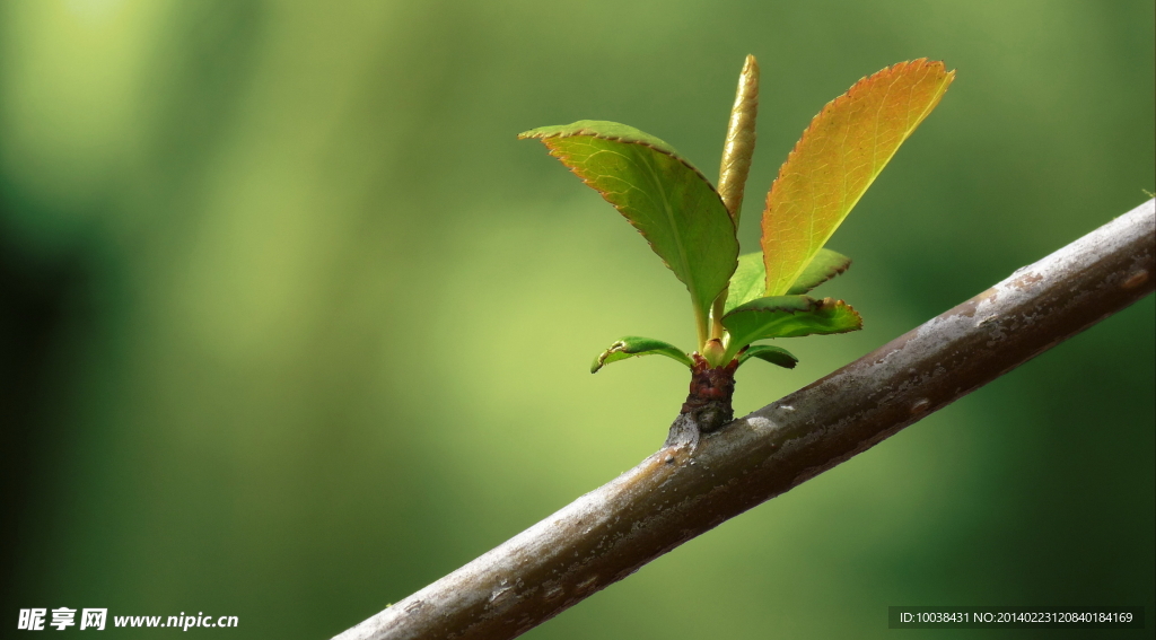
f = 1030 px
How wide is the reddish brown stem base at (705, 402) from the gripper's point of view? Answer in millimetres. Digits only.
6

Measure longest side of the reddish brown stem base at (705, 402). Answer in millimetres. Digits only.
11

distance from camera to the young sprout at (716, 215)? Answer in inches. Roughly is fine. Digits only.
4

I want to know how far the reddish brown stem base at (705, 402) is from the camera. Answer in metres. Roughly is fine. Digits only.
0.12

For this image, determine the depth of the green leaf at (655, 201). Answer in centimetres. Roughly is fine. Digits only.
12

